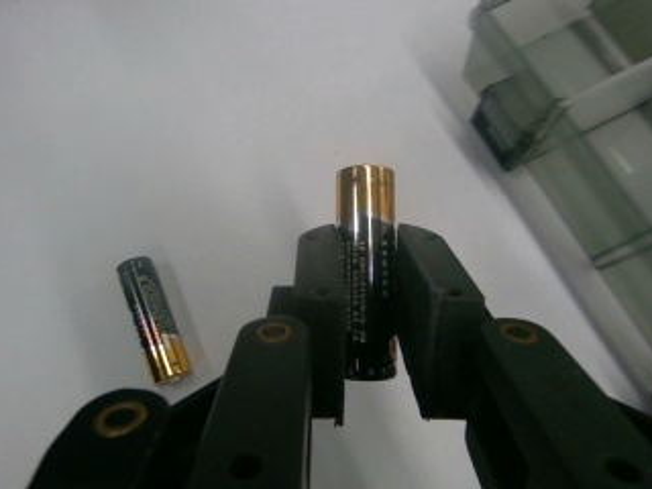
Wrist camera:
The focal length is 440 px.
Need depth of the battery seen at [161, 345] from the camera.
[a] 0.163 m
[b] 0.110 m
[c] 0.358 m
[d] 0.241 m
a
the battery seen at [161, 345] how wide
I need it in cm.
1.3 cm
